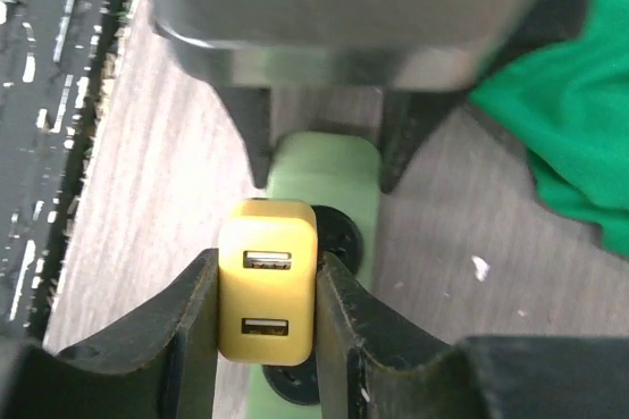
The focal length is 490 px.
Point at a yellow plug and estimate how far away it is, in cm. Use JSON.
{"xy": [269, 231], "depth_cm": 12.5}
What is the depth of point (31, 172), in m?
0.242
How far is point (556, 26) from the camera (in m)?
0.099
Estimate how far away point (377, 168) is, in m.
0.200
